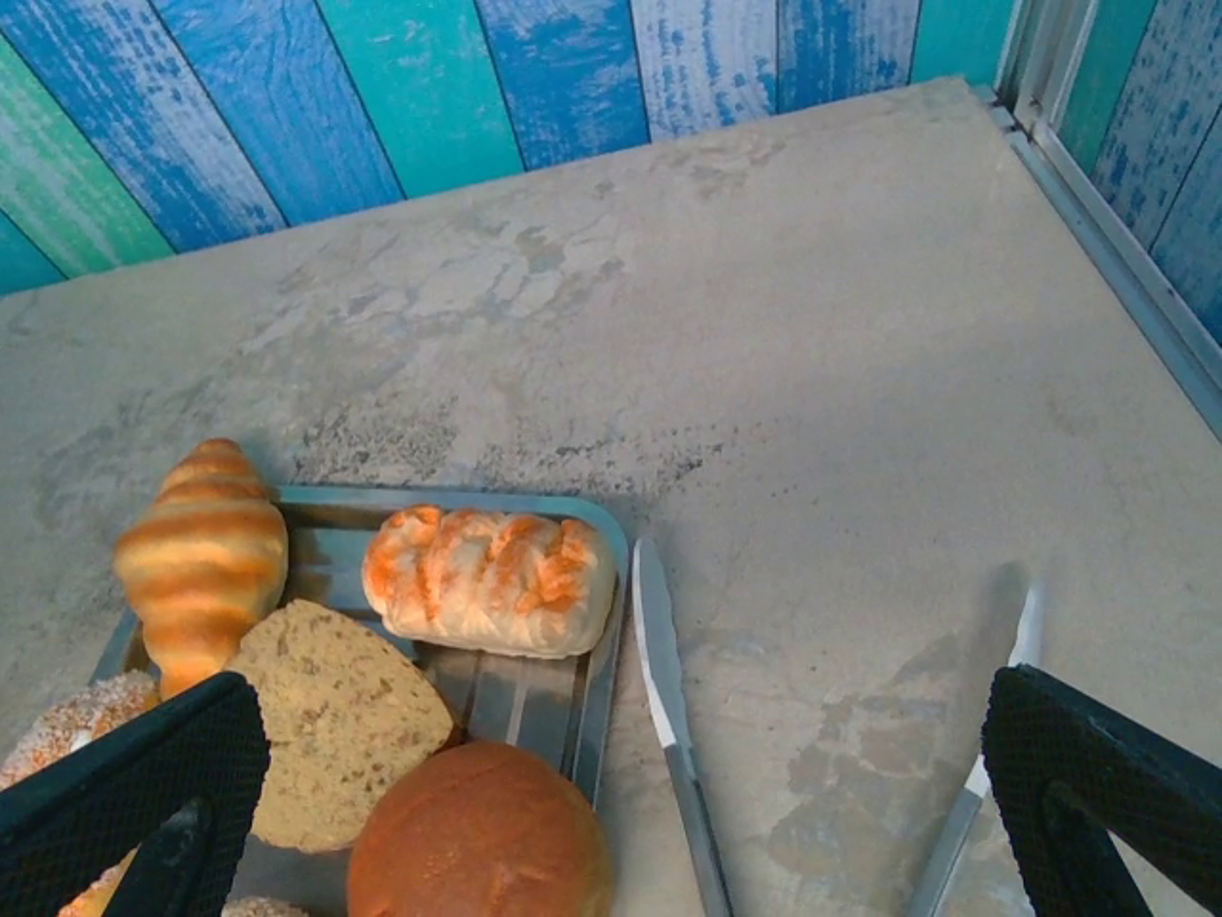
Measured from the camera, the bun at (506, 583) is 0.30 m away.
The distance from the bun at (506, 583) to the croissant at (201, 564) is 0.16 m.
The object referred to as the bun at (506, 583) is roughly 0.11 m long.
